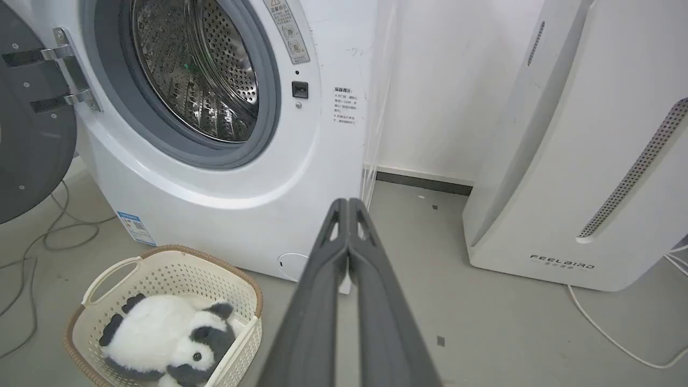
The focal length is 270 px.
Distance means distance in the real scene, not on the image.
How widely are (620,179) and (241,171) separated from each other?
0.689 m

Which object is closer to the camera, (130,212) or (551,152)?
(551,152)

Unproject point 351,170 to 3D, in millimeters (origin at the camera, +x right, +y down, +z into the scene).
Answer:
(14, -34, 399)

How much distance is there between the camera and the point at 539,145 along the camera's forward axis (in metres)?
0.476

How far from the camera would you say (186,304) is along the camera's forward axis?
19.79 inches

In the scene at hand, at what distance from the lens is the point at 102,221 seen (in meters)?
0.803

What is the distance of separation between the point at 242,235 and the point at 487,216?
573 millimetres

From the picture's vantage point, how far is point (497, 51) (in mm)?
685

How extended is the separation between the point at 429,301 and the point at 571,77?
52.9cm

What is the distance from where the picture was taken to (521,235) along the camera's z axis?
1.939 feet

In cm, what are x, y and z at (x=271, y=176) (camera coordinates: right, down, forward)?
(-12.7, -3.0, 47.0)

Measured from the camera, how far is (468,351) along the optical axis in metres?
0.554

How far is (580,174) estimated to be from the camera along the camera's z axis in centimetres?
46.7

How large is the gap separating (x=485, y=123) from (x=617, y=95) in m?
0.417

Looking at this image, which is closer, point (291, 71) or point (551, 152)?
point (291, 71)

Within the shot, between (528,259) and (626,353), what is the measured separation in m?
0.276

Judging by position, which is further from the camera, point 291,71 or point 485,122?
point 485,122

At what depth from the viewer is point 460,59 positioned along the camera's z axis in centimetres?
71.9

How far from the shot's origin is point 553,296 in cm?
65.1

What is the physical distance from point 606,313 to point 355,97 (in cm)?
80.2

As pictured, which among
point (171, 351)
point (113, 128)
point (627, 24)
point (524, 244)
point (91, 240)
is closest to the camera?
point (627, 24)

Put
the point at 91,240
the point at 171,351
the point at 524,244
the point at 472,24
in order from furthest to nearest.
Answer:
1. the point at 91,240
2. the point at 472,24
3. the point at 524,244
4. the point at 171,351

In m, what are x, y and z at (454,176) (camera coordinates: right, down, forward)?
(0.396, -0.058, 0.927)
